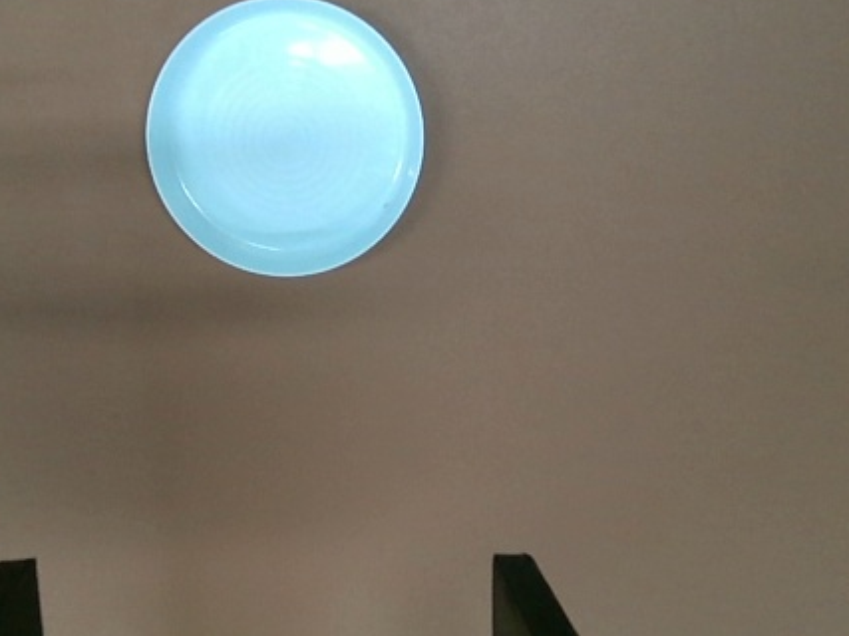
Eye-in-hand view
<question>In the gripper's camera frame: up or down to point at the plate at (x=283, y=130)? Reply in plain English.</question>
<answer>In this camera frame, the fingers aim at the plate once they move up.</answer>
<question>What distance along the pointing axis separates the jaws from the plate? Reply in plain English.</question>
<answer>Along the tool axis, the plate sits beyond the tool tip by 381 millimetres.</answer>
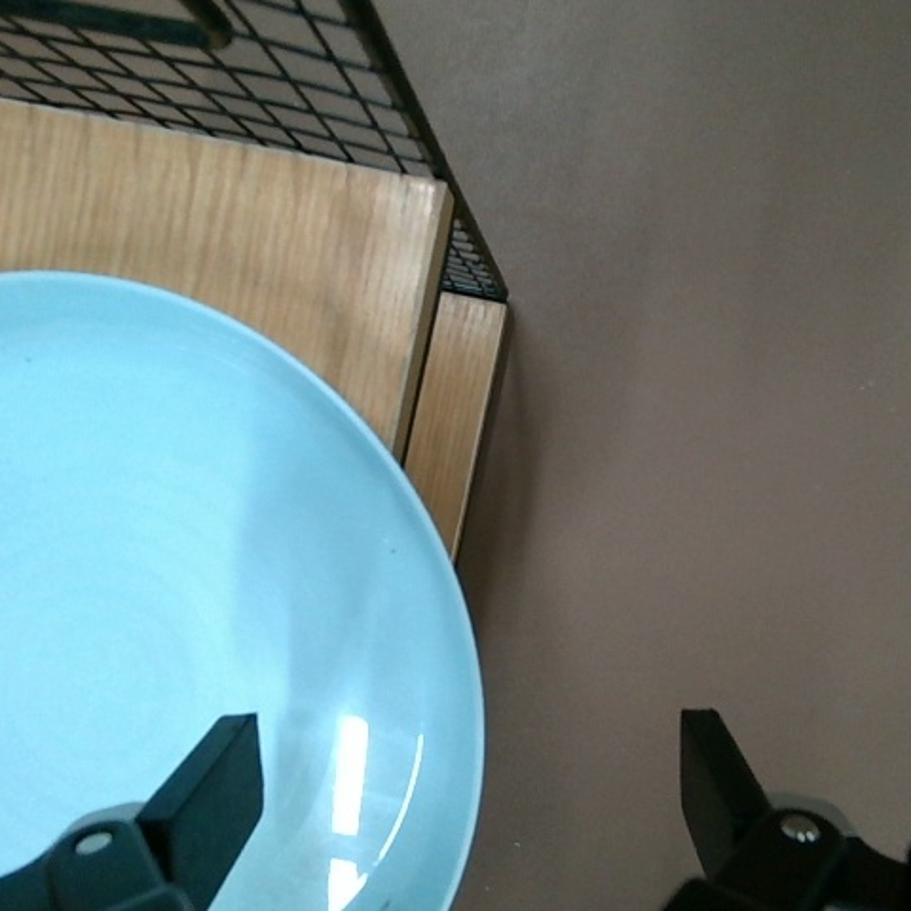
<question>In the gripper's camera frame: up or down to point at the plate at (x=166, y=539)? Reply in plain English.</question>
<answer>In this camera frame, the fingers aim at the plate once they move up.</answer>
